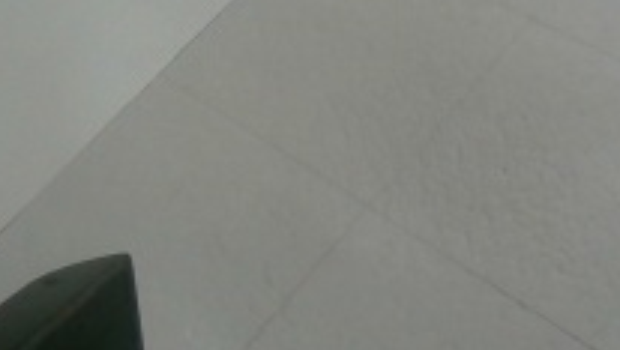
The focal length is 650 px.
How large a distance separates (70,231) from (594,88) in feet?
0.56

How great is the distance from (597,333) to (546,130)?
0.222 ft

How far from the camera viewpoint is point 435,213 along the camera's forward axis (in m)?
0.19

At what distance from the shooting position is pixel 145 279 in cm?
19.9

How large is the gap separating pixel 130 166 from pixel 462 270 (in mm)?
113

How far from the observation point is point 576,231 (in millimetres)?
179

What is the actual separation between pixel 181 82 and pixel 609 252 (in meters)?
0.15

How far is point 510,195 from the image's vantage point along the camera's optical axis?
189 mm

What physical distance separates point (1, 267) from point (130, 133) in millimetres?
57

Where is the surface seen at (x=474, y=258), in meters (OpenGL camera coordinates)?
(0.047, -0.024, -0.181)

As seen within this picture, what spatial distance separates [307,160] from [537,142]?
2.86 inches

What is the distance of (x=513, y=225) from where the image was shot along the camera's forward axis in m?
0.18

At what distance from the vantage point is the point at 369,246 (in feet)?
0.62

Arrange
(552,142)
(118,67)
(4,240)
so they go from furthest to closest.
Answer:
(118,67) → (4,240) → (552,142)

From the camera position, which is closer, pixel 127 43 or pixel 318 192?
pixel 318 192

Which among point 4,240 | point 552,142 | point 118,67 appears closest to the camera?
point 552,142

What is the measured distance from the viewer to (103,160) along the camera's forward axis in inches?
8.90

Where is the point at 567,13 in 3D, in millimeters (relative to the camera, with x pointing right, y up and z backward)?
(90, 57, -223)

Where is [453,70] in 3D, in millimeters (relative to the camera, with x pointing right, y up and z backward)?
(49, 35, -219)

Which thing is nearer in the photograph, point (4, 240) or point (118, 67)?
point (4, 240)

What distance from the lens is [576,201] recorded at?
18.4 cm

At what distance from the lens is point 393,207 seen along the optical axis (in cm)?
19.5

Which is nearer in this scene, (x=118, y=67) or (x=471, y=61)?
(x=471, y=61)
